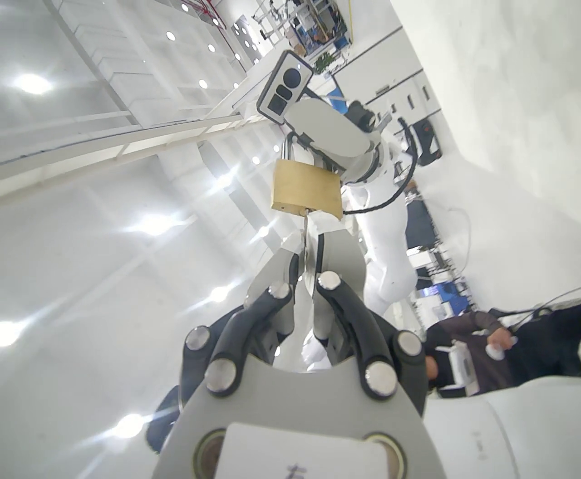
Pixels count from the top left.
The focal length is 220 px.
Between point (506, 409) and point (116, 369), what's the distance?
A. 11.2 feet B. 17.6 feet
A
At what distance from the camera does point (141, 311) appear?
A. 9.5 feet B. 5.0 feet
A
Point (506, 409) or point (127, 445), farther from camera?
A. point (506, 409) B. point (127, 445)
B
Range to point (116, 369)?
A. 4.5 feet B. 2.6 feet C. 7.9 feet D. 1.5 feet
C
Compare the depth of point (140, 266) and point (272, 324); which is closer to the camera?
A. point (140, 266) B. point (272, 324)
B
